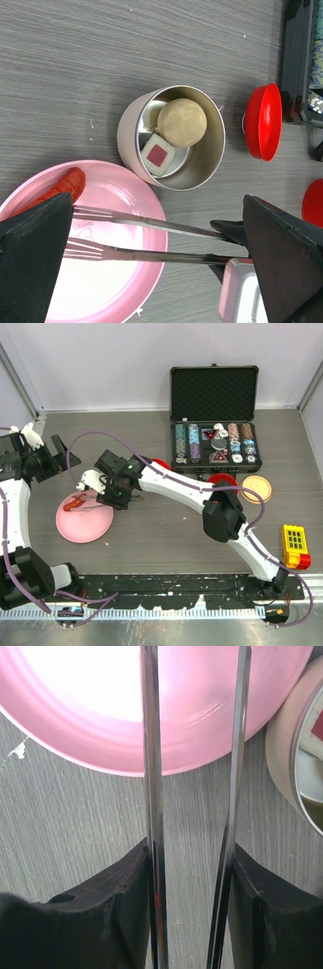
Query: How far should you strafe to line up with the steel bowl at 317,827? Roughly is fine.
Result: For the steel bowl at 317,827: 7 centimetres to the right.
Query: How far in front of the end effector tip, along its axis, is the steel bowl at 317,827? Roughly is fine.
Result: It's 1 centimetre.
